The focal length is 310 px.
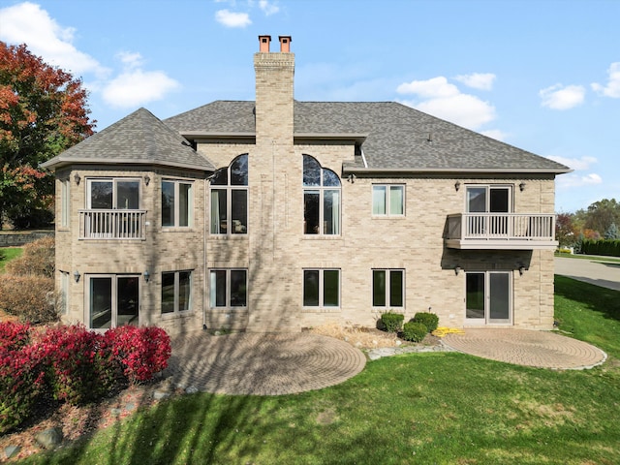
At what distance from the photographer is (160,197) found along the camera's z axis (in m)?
12.7

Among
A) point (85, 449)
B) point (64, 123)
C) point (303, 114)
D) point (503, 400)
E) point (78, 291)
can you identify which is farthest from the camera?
point (64, 123)

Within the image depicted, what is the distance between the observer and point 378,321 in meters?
14.1

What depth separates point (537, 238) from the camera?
13039mm

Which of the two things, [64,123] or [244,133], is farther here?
[64,123]

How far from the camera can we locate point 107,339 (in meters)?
8.21

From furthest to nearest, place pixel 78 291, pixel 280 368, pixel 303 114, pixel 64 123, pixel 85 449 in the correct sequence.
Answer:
pixel 64 123 → pixel 303 114 → pixel 78 291 → pixel 280 368 → pixel 85 449

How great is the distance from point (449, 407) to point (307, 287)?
765 centimetres

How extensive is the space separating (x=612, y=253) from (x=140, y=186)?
2588 inches

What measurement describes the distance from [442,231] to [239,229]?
362 inches

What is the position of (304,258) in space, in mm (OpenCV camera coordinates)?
(-241, 1162, 14242)

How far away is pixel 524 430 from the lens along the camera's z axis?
23.5ft

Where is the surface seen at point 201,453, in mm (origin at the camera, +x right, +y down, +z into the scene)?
(-2117, 4339, 6168)

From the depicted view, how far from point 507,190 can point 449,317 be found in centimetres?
635

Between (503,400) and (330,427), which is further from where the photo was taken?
(503,400)

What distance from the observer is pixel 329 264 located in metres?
14.2

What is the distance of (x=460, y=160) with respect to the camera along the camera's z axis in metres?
14.4

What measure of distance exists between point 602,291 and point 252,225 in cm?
2269

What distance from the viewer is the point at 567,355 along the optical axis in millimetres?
11312

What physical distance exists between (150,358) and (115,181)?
24.4ft

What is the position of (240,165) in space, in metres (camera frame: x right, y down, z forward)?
(-3.13, -3.05, 14.24)

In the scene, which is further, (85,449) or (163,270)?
(163,270)

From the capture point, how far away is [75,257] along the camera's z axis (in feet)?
39.9
